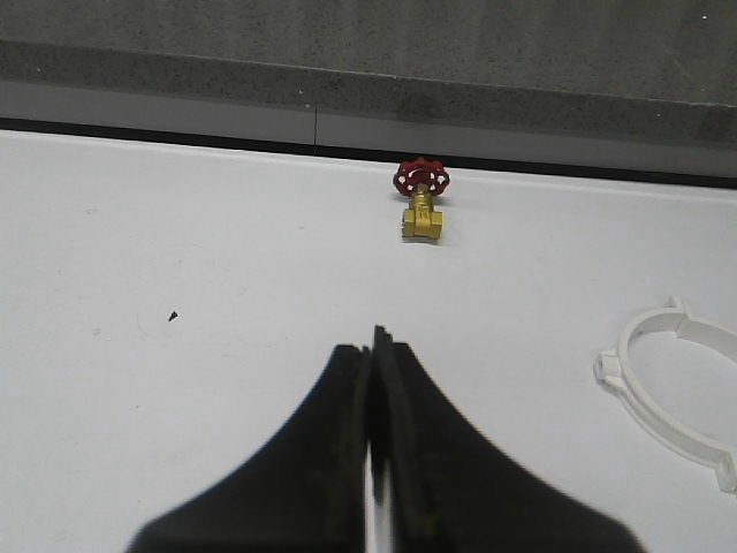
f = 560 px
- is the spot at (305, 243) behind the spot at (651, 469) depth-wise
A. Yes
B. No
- A. Yes
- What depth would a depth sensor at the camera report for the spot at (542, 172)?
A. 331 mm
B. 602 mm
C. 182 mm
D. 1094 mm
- B. 602 mm
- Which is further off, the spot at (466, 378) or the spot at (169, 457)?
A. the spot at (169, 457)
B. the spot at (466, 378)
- B. the spot at (466, 378)
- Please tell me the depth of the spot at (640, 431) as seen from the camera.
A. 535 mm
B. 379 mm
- B. 379 mm
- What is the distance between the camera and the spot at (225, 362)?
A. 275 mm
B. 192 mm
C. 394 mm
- C. 394 mm
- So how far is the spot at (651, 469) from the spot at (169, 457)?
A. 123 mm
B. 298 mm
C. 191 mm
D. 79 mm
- B. 298 mm
